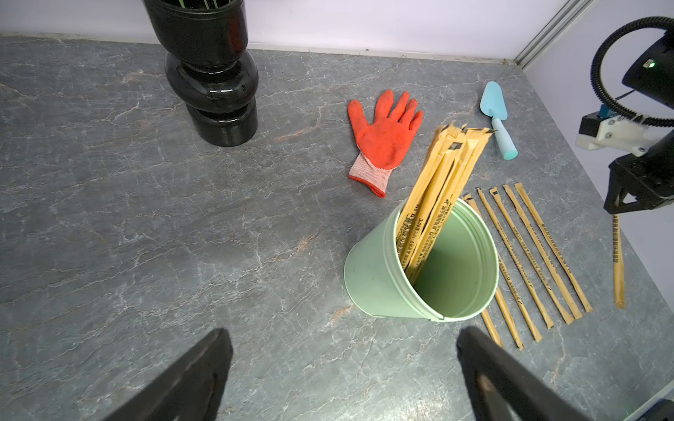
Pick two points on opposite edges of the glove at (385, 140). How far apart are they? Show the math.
True size ≈ 11.1 cm
Opposite edges: (351, 123), (407, 151)
Apparent size = √((407 - 351)² + (151 - 123)²) = 63 px
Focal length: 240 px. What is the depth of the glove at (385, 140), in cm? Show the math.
Depth = focal length × true size / apparent size = 240 × 11.1 / 63 = 42.3 cm
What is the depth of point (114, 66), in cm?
36.2
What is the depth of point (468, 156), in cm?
18.8
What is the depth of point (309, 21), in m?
0.459
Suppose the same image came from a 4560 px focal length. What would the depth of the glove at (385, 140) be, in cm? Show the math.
Depth = focal length × true size / apparent size = 4560 × 11.1 / 63 = 803.4 cm
